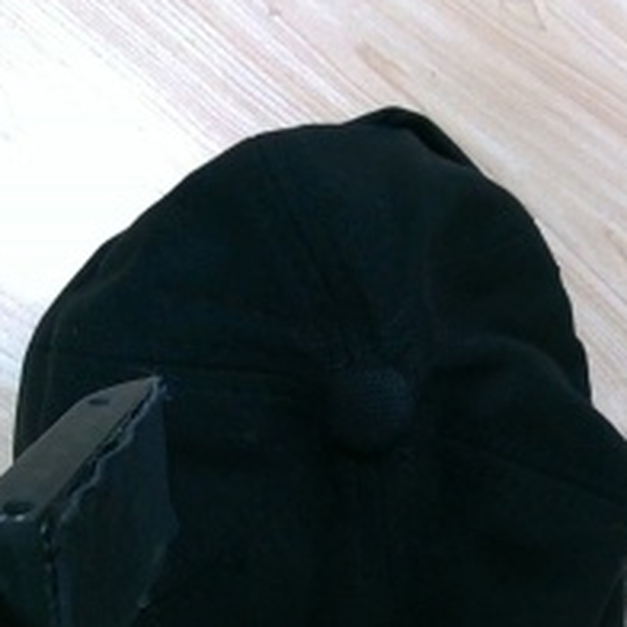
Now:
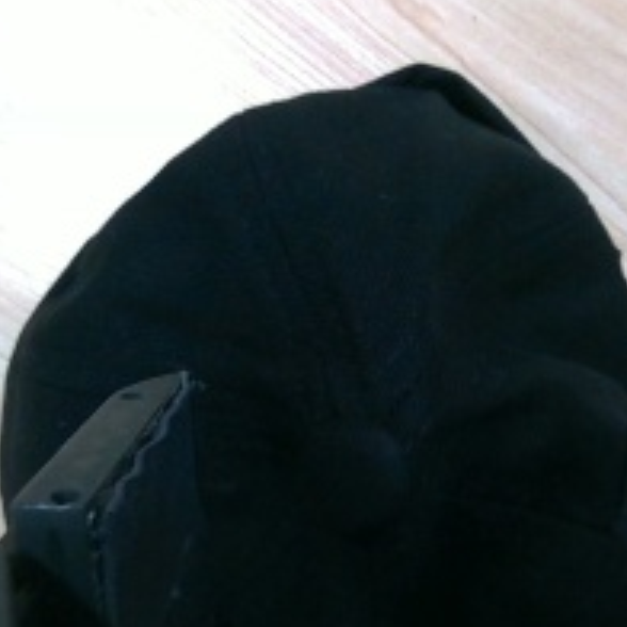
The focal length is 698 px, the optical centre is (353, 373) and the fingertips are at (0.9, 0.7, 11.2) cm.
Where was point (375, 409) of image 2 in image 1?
[386, 356]
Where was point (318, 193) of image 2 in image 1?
[323, 199]
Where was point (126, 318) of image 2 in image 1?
[164, 296]
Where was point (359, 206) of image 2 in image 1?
[358, 211]
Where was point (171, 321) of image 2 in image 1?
[206, 297]
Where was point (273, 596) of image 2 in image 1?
[283, 532]
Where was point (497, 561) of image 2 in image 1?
[470, 501]
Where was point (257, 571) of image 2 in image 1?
[270, 510]
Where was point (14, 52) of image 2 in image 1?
[24, 81]
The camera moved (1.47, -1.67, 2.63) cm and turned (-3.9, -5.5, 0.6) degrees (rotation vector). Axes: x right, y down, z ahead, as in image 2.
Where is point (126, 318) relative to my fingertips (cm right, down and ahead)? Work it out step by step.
Same point in image 1: (164, 296)
Lens distortion: small
Without the rotation = (164, 296) rotated by (3.9, 5.5, -0.6) degrees = (232, 251)
Disparity in x = 232 - 126 = 106 px
Pixels from centre = 232 - 353 = -121 px
Depth = (focal length × move right - pixels from centre × move ahead) / disparity = (698 × 1.47 - (-121) × 2.63) / 106 = (1026.06 - (-318.23)) / 106 = 1344.29 / 106 = 12.7 cm
Right of the camera = (x - centre x) × depth / focal length = (126 - 353) × 12.7 / 698 = -4.1 cm
Down from the camera = (y - centre y) × depth / focal length = (318 - 373) × 12.7 / 698 = -1.0 cm
From the fingertips = (right, down, depth) - fingertips = (-4.1, -1.0, 12.7) - (0.9, 0.7, 11.2) = (-5.0, -1.7, 1.5) cm
Is that point where the fingertips would close? no
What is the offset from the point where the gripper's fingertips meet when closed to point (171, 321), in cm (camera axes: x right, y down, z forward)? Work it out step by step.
Same point in image 1: (206, 297)
Lens distortion: small
Without the rotation = (206, 297) rotated by (3.9, 5.5, -0.6) degrees = (273, 251)
Disparity in x = 273 - 171 = 102 px
Pixels from centre = 273 - 353 = -80 px
Depth = (focal length × move right - pixels from centre × move ahead) / disparity = (698 × 1.47 - (-80) × 2.63) / 102 = (1026.06 - (-210.4)) / 102 = 1236.46 / 102 = 12.1 cm
Right of the camera = (x - centre x) × depth / focal length = (171 - 353) × 12.1 / 698 = -3.2 cm
Down from the camera = (y - centre y) × depth / focal length = (321 - 373) × 12.1 / 698 = -0.9 cm
From the fingertips = (right, down, depth) - fingertips = (-3.2, -0.9, 12.1) - (0.9, 0.7, 11.2) = (-4.1, -1.6, 0.9) cm
Is that point where the fingertips would close? maybe
